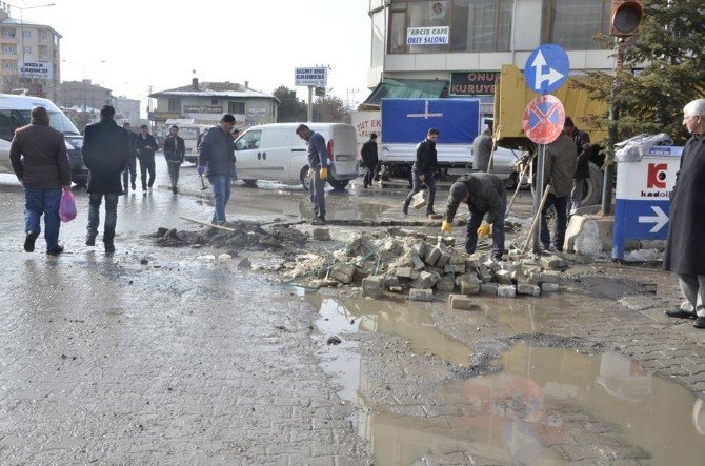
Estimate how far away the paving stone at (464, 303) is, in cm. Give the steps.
Edge pixels: (448, 303), (478, 304)
Physical size ~ 28.6 cm
Apparent size = sqrt((478 - 448)**2 + (304 - 303)**2) = 30 px
Focal length ~ 660 px
Distance from the camera = focal length * physical size / apparent size = 660 * 28.6 / 30 = 629.2 cm
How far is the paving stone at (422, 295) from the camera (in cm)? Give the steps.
Edge pixels: (408, 294), (433, 295)
Physical size ~ 24.8 cm
Apparent size = sqrt((433 - 408)**2 + (295 - 294)**2) = 25 px
Distance from the camera = focal length * physical size / apparent size = 660 * 24.8 / 25 = 654.7 cm
